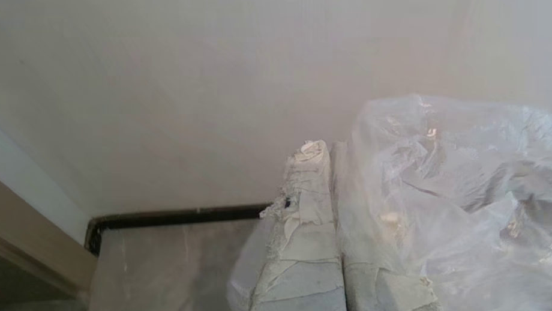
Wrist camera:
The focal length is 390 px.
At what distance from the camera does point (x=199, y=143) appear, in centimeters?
I'd estimate 64.1 cm.
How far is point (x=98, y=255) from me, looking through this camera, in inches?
It's 31.8 in away.
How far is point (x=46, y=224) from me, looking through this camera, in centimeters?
Around 66.0 cm.
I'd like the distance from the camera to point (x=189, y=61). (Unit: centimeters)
Maybe 50.7 cm.
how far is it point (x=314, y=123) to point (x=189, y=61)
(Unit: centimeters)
Close to 21.1 cm.
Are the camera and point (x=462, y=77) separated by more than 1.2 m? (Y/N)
N
